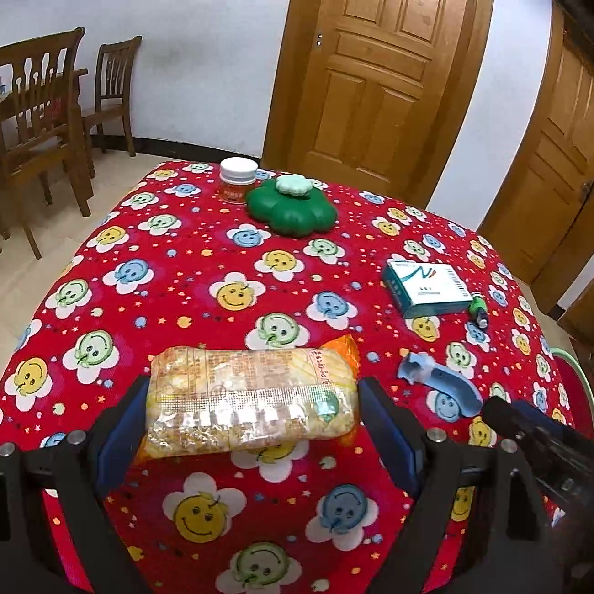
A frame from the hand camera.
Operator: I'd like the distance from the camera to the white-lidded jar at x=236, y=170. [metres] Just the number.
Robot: 0.267
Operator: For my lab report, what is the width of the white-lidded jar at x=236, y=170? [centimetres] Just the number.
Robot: 3.8
